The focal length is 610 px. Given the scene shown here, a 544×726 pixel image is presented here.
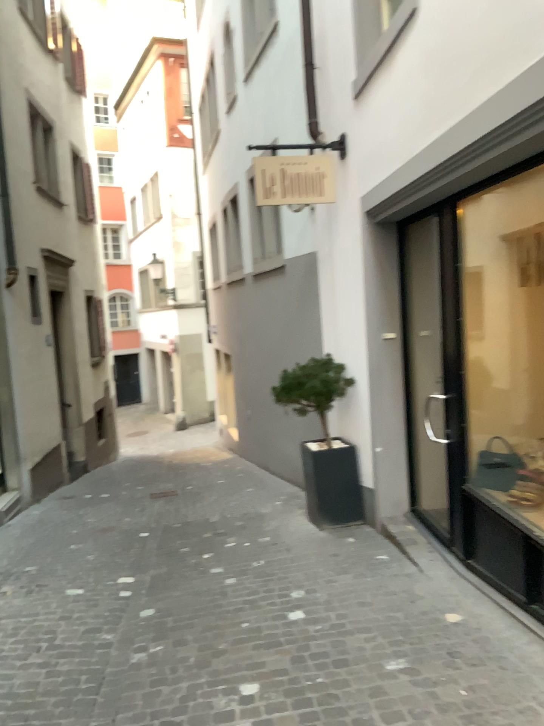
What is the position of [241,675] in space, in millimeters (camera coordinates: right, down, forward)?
(-134, 1431, 2721)

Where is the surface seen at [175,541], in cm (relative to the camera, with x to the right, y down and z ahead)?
(-78, 153, 498)

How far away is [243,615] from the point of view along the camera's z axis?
3.39 m

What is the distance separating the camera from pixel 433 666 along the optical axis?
2.63m

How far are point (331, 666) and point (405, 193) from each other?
2965 millimetres

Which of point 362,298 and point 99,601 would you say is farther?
point 362,298

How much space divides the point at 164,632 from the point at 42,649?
62 centimetres

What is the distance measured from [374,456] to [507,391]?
144 cm

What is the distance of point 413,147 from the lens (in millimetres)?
3807

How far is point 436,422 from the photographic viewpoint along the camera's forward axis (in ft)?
15.4

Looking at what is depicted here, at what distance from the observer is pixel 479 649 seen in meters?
2.74

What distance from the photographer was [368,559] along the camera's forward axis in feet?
13.6

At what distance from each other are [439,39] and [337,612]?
10.5 ft

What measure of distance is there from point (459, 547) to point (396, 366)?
1.45m

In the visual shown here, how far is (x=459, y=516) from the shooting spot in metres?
4.05

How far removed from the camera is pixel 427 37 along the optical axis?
11.7 ft

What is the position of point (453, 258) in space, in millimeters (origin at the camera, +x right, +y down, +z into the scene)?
(1103, -585, 3672)

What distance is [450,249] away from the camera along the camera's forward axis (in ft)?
12.2

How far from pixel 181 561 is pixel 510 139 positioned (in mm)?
3481
